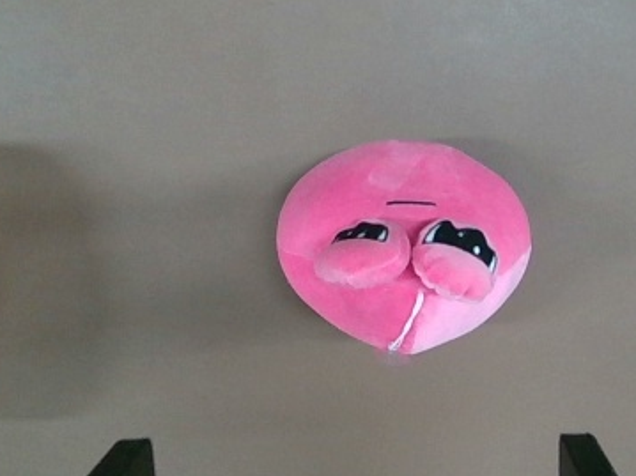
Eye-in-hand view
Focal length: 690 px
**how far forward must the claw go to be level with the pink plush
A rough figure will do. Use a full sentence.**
Along the tool axis, the pink plush sits beyond the tool tip by 27 cm.

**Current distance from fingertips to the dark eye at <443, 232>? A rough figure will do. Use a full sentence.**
Measured at the fingertips, my distance to the dark eye at <443, 232> is 28 cm.

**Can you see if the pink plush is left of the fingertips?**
No

